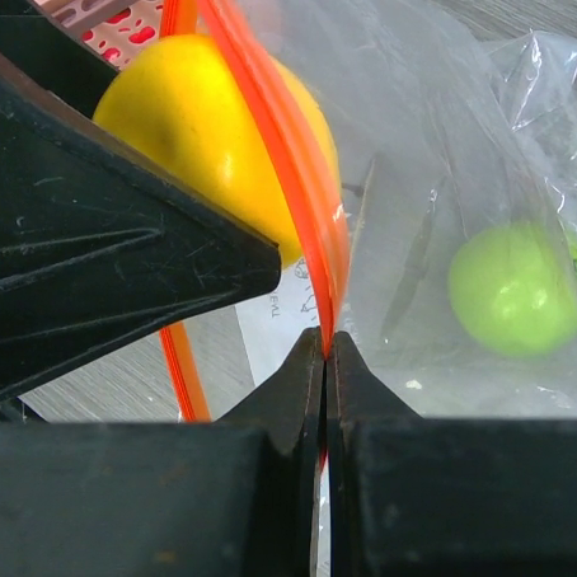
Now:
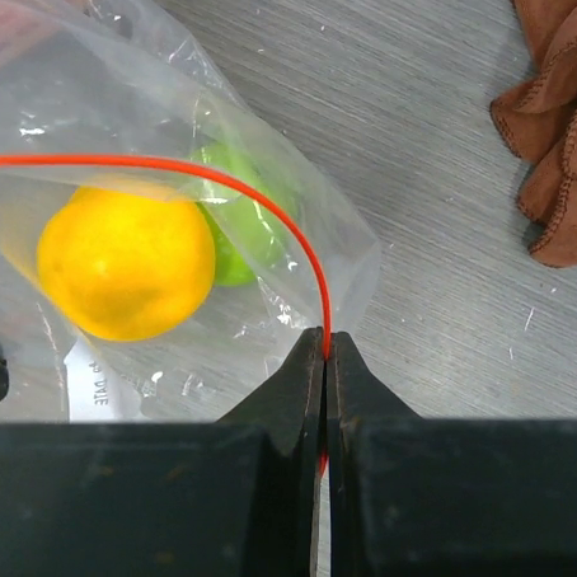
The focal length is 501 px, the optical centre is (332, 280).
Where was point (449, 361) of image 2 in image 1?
hidden
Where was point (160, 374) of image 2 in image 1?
hidden
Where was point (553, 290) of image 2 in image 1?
out of view
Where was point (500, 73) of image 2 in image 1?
out of view
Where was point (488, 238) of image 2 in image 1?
out of view
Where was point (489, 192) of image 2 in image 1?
out of view
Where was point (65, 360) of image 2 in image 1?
hidden
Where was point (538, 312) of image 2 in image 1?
out of view
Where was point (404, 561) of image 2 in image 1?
on the gripper
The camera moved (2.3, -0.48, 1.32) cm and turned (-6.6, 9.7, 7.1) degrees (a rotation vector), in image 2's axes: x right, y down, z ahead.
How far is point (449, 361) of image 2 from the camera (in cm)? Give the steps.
In image 1: hidden, so can't triangulate
Depth ≈ 34.0 cm
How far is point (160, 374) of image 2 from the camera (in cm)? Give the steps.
In image 1: hidden, so can't triangulate
Depth ≈ 34.3 cm
